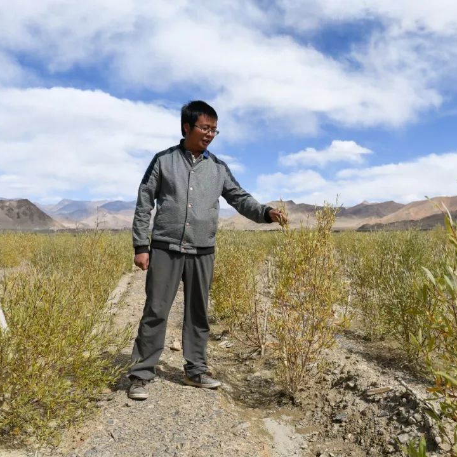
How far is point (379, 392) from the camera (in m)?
3.318
